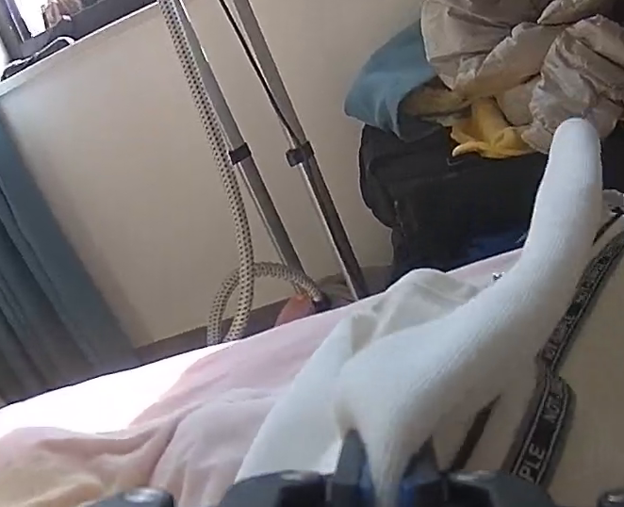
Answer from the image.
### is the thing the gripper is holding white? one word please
yes

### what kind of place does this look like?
it looks like a room in a home, with a wall, a curtain and a pile of fabric.

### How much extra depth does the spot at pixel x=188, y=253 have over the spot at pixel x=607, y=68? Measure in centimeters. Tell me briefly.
77cm more distance.

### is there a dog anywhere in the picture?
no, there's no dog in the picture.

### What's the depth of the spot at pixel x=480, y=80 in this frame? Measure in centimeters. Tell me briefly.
Maybe 106cm.

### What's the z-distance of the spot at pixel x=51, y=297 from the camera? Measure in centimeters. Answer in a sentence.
I'd say 166cm.

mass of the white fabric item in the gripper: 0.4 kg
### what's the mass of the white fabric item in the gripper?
the white fabric item has a mass of 0.4 kg.

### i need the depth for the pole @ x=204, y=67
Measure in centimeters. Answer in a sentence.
It's 121cm away.

